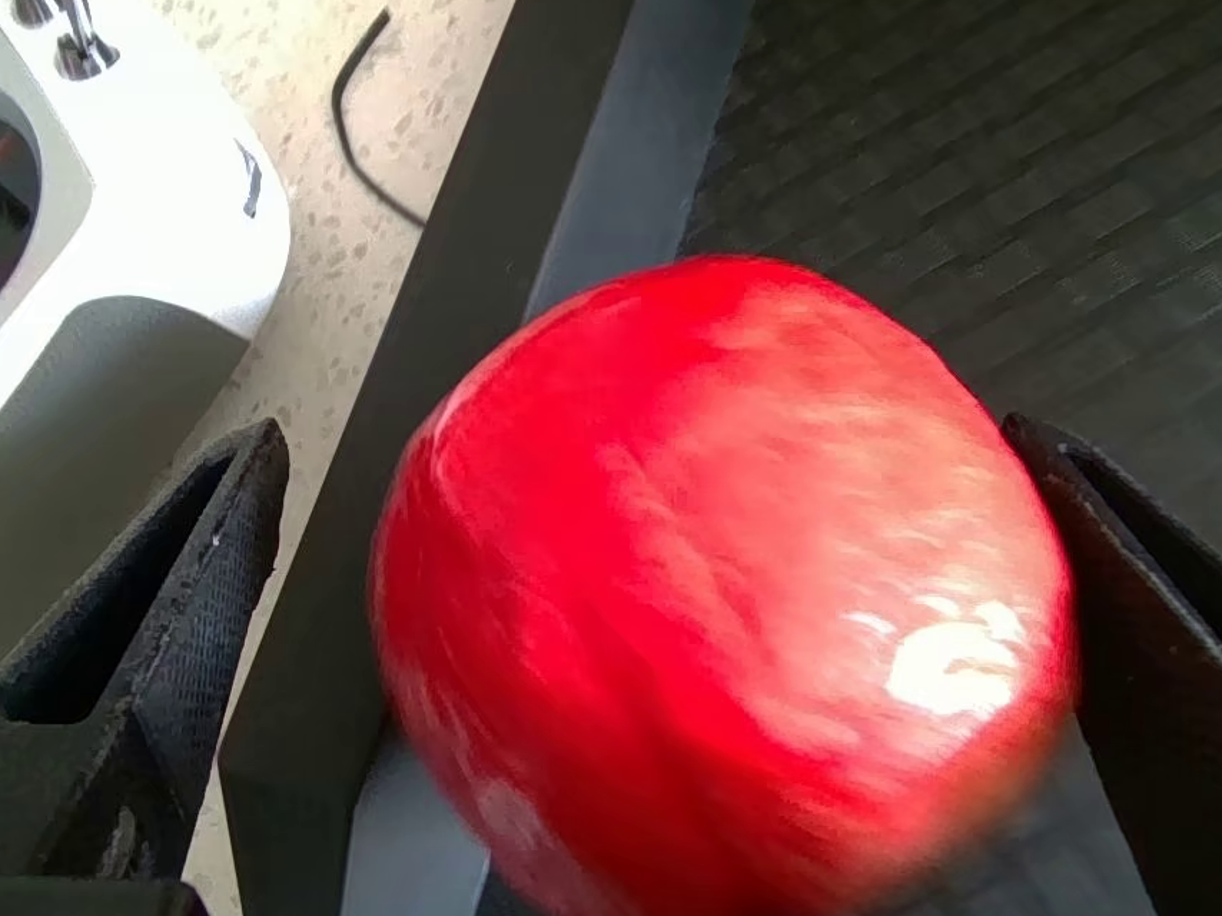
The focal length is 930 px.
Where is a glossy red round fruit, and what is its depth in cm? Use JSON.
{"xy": [720, 603], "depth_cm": 8.3}
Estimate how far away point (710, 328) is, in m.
0.095
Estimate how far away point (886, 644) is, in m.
0.083
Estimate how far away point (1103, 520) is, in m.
0.094
